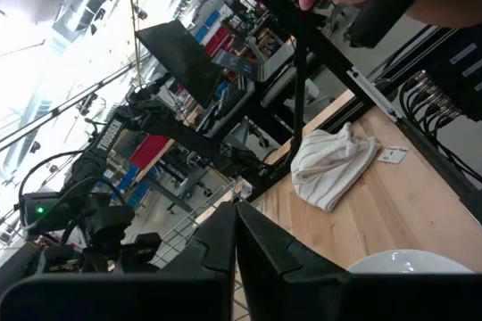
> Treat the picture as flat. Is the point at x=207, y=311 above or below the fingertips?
below
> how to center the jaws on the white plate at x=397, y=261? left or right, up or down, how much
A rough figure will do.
9 inches right, then 7 inches down
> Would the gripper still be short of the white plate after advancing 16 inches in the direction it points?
no
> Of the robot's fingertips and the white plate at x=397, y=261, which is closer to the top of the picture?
the robot's fingertips
